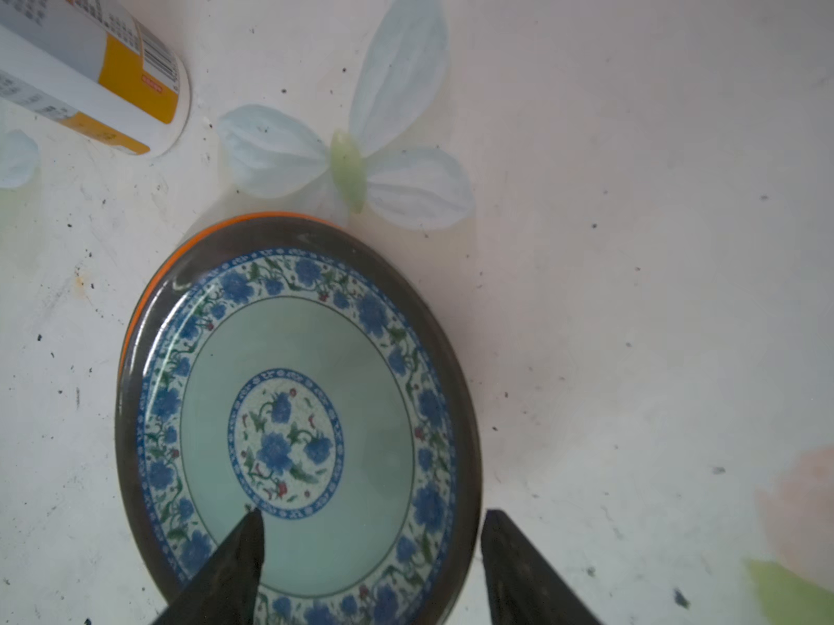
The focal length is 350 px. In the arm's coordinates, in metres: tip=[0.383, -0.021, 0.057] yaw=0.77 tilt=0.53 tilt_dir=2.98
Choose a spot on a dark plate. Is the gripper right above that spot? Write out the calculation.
Dark plate: at (468, 443)
Spot straight below the gripper: (399, 476)
Gap right in the picture ≈ 0.024 m
Gap up in the picture ≈ 0.016 m
Picture right, in the arm's axes = (cos(yaw), sin(yaw)) = (cos(0.77), sin(0.77)) = (0.718, 0.696)
Picture up, in the arm's axes = (-sin(yaw), cos(yaw)) = (-0.696, 0.718)
Move = gap right * picture right + gap up * picture up = 0.024 * (0.718, 0.696) + 0.016 * (-0.696, 0.718) = (0.006, 0.028) m
New position = tip + move = (0.383, -0.021) + (0.006, 0.028) = (0.389, 0.007) m
Length of the move = sqrt(0.006^2 + 0.028^2) = 0.029 m
Lined up (within 0.02 m)? 0.029 >= 0.02, so no
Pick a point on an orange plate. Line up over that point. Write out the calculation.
Orange plate: at (142, 303)
Spot straight below the gripper: (399, 476)
Gap right in the picture ≈ -0.111 m
Gap up in the picture ≈ 0.058 m
Picture right, in the arm's axes = (cos(yaw), sin(yaw)) = (cos(0.77), sin(0.77)) = (0.718, 0.696)
Picture up, in the arm's axes = (-sin(yaw), cos(yaw)) = (-0.696, 0.718)
Move = gap right * picture right + gap up * picture up = -0.111 * (0.718, 0.696) + 0.058 * (-0.696, 0.718) = (-0.120, -0.036) m
New position = tip + move = (0.383, -0.021) + (-0.120, -0.036) = (0.263, -0.057) m
Length of the move = sqrt((-0.120)^2 + (-0.036)^2) = 0.125 m
Already lined up (within 0.02 m)? 0.125 >= 0.02, so no
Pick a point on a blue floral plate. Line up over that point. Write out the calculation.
Blue floral plate: at (295, 433)
Spot straight below the gripper: (399, 476)
Gap right in the picture ≈ -0.044 m
Gap up in the picture ≈ 0.009 m
Picture right, in the arm's axes = (cos(yaw), sin(yaw)) = (cos(0.77), sin(0.77)) = (0.718, 0.696)
Picture up, in the arm's axes = (-sin(yaw), cos(yaw)) = (-0.696, 0.718)
Move = gap right * picture right + gap up * picture up = -0.044 * (0.718, 0.696) + 0.009 * (-0.696, 0.718) = (-0.038, -0.024) m
New position = tip + move = (0.383, -0.021) + (-0.038, -0.024) = (0.345, -0.045) m
Length of the move = sqrt((-0.038)^2 + (-0.024)^2) = 0.045 m
Already lined up (within 0.02 m)? 0.045 >= 0.02, so no
